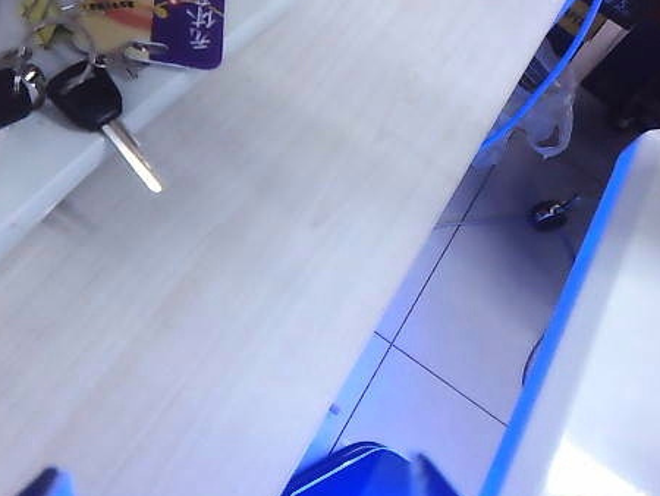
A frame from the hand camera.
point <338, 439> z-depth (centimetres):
107.2
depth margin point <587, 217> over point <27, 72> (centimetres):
113.8
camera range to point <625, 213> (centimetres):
42.7
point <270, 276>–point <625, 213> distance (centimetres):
23.3
